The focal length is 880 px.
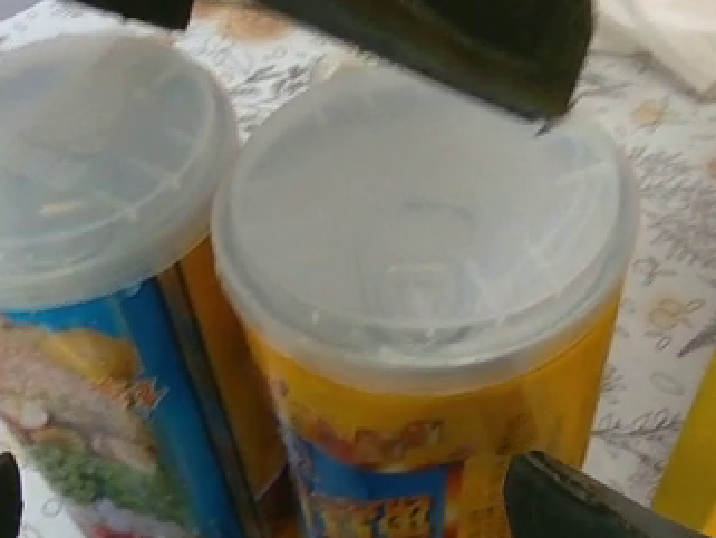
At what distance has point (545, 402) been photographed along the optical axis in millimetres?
133

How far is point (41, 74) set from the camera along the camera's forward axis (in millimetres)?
165

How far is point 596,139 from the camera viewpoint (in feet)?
0.469

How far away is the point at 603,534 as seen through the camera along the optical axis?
11.0 cm

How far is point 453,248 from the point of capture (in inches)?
5.14

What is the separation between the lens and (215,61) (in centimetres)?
42.8

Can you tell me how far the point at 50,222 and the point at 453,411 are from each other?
7.2 centimetres

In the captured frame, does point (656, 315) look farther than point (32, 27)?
No

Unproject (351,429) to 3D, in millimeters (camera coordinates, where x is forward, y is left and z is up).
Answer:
(132, 1, -25)

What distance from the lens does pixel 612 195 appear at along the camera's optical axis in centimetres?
13.6

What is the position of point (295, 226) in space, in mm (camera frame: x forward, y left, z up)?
(136, 10, 6)

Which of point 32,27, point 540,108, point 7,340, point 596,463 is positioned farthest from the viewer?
point 32,27

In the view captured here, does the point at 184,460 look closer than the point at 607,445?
Yes

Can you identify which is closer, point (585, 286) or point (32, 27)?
point (585, 286)

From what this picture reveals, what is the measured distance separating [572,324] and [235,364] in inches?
2.72

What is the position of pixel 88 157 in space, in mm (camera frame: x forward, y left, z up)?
(150, 47, 19)

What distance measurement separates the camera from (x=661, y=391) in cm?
28.1

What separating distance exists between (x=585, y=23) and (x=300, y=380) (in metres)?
0.061

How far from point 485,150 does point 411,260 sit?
2.5 cm

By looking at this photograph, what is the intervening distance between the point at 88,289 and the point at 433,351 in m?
0.054

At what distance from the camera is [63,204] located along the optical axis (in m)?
0.144

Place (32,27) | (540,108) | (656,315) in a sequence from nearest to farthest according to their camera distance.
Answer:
(540,108), (656,315), (32,27)
